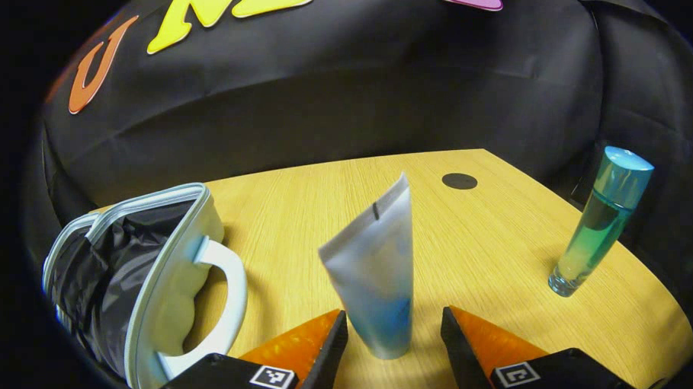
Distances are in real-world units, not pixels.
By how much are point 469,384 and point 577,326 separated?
0.460 ft

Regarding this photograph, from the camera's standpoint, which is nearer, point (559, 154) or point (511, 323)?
point (511, 323)

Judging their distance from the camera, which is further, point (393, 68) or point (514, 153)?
point (514, 153)

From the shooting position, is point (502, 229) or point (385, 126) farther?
point (385, 126)

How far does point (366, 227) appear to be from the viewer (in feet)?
0.245

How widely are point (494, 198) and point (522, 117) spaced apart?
288 millimetres

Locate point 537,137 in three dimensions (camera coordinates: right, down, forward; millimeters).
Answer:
(406, -156, 403)

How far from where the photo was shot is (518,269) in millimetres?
169

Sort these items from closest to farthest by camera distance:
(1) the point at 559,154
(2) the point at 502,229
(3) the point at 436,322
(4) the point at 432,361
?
1. (4) the point at 432,361
2. (3) the point at 436,322
3. (2) the point at 502,229
4. (1) the point at 559,154

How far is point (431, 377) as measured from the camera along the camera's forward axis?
10.5 cm

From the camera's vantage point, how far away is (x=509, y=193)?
0.282 m

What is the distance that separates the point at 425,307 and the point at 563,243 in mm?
182

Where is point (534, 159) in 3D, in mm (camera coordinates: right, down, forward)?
(418, -102, 428)

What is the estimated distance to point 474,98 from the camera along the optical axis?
1.286 ft

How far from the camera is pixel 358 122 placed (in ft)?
1.343

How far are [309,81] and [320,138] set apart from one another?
0.116 meters

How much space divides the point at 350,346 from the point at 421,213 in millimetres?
183

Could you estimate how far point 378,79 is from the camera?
0.368 meters

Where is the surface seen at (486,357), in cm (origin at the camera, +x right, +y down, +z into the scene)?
(5.3, 7.7, 6.7)

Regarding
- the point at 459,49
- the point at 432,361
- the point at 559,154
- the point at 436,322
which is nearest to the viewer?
the point at 432,361

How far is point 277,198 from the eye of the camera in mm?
347

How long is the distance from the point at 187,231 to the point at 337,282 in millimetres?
167

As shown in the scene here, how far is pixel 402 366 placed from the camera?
0.383 feet
